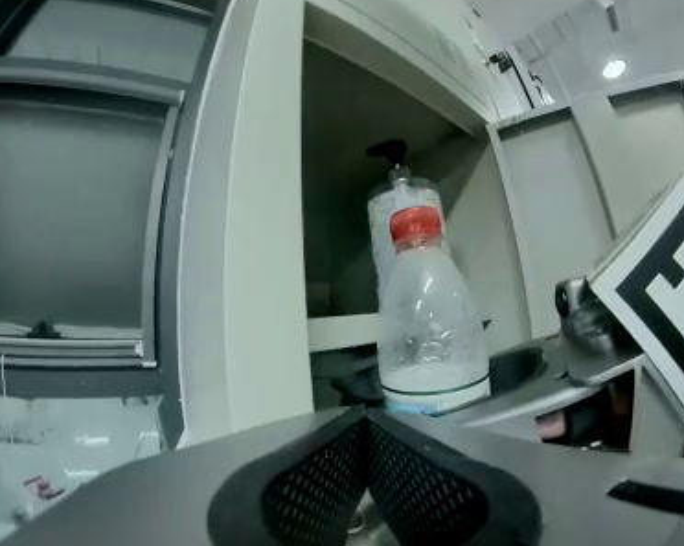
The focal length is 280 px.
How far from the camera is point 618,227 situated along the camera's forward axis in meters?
0.189

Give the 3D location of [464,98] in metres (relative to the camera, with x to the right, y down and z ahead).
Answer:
(0.129, -0.190, 0.252)

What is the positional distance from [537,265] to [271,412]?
11.13 inches

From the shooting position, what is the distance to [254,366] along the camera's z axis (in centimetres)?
9.2

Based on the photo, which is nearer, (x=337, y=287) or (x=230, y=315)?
(x=230, y=315)

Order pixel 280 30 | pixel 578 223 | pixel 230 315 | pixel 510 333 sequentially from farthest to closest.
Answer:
pixel 510 333
pixel 578 223
pixel 280 30
pixel 230 315

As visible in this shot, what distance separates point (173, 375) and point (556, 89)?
6624 mm

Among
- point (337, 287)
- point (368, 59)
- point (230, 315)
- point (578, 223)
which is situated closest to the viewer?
point (230, 315)

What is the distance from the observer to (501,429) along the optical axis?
0.089 meters

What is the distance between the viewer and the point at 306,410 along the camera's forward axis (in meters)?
0.106

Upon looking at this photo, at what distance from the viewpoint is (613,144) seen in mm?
190

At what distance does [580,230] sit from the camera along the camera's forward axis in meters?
0.220

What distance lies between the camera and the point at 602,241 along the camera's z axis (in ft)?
0.669

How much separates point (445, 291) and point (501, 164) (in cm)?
22.0

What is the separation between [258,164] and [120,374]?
74.6 centimetres

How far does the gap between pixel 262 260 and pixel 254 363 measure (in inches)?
1.43

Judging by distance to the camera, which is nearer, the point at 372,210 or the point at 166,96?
the point at 372,210

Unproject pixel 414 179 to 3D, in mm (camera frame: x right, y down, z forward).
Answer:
(64, -84, 233)

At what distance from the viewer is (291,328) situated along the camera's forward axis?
10.1 centimetres

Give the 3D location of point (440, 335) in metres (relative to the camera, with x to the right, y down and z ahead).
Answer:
(0.049, 0.032, 0.132)

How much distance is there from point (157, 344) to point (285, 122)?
2.345ft

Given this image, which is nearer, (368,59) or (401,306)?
(401,306)

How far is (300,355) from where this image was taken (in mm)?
101
